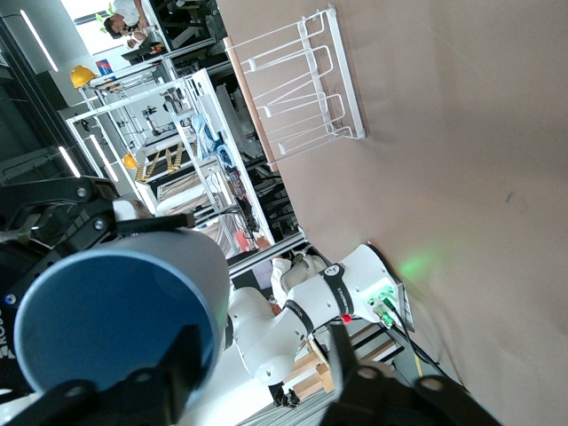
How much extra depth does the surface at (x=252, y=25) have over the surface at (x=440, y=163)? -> Approximately 46.8 cm
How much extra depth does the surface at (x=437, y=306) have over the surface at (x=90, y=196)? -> Approximately 52.8 cm
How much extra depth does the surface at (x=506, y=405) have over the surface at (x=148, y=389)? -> Approximately 54.5 cm
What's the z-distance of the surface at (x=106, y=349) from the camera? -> Approximately 17.2 cm
